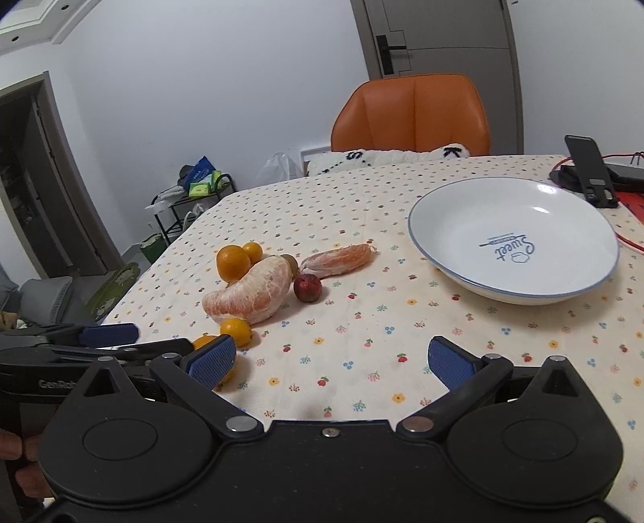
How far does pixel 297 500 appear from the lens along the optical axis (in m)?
0.037

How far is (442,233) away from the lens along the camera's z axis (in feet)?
0.928

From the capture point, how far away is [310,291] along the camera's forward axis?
0.851 ft

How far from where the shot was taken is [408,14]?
1146mm

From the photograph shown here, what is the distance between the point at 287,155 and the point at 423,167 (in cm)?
127.7

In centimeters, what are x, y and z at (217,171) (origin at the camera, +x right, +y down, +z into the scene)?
(-73.6, -60.7, 178.3)

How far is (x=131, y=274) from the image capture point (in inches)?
84.18

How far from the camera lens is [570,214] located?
0.238 m

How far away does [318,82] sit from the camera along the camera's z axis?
1479mm

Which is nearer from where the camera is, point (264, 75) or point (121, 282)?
point (264, 75)

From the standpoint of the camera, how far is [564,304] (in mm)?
186

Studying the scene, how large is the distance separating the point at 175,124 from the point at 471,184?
80.83 inches

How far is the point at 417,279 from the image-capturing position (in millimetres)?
259

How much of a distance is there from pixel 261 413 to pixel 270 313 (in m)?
0.091

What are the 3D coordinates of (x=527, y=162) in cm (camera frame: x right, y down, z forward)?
(34.2, -17.9, 41.7)

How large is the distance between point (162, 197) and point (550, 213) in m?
2.117

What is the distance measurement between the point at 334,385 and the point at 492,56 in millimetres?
1827

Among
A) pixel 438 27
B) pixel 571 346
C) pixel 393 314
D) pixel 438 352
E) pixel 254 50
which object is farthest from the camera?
pixel 254 50

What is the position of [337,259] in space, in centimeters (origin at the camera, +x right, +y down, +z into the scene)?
(0.6, -0.5, 27.9)

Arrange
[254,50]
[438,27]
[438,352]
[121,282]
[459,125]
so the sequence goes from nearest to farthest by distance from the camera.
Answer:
[438,352]
[459,125]
[438,27]
[254,50]
[121,282]

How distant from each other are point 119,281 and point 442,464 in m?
2.761

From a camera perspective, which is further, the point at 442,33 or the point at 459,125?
the point at 442,33

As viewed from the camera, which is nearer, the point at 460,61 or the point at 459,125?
the point at 459,125
